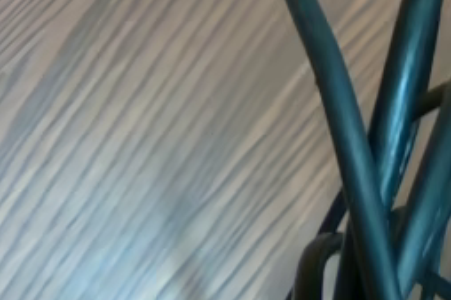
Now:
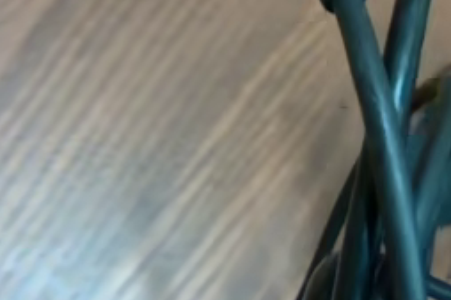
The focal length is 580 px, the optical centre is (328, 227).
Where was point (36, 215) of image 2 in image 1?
[75, 220]
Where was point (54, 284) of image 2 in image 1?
[93, 290]
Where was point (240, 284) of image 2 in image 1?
[278, 290]
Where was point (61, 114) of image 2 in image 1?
[100, 117]
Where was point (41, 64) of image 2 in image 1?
[81, 67]
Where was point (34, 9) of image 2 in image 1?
[74, 11]
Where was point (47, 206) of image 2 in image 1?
[86, 211]
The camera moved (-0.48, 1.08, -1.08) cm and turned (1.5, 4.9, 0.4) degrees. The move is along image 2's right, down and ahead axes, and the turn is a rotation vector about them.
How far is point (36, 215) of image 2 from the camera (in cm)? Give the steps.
Same point in image 1: (75, 220)
Lens distortion: small
With the camera's turn undone = (75, 220) rotated by (-1.5, -4.9, -0.4) degrees = (14, 237)
Parallax in x = 14 − 36 = -22 px
Pixels from centre = 14 − 328 = -314 px
Depth = (focal length × move right − pixels from centre × move ahead) ÷ parallax = (580 × (-0.48) − (-314) × (-1.08)) ÷ (-22) = (-278.4 − 339.12) ÷ (-22) = -617.52 ÷ (-22) = 28.1 cm
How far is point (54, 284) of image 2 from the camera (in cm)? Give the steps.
Same point in image 1: (93, 290)
Lens distortion: small
With the camera's turn undone = (93, 290) rotated by (-1.5, -4.9, -0.4) degrees = (33, 310)
Parallax in y = 310 − 284 = 26 px
Pixels from centre = 310 − 227 = 83 px
Depth = (focal length × move down − pixels from centre × move ahead) ÷ parallax = (580 × 1.08 − 83 × (-1.08)) ÷ 26 = (626.4 − (-89.64)) ÷ 26 = 716.04 ÷ 26 = 27.5 cm
